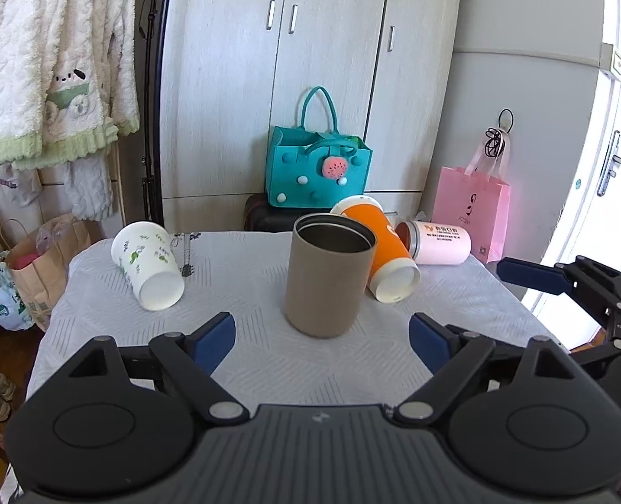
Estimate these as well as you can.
> Need the closer of the orange cup located at <384, 255> and the white-clothed table located at <246, 364> to the camera.
white-clothed table
> Need the closer of the white leaf-print cup located at <148, 266> and the teal bag located at <318, 173> to the camera.
white leaf-print cup
> Need the closer of the spot at <230, 286> and the tan metal cup located at <328, 277> to the camera.
tan metal cup located at <328, 277>
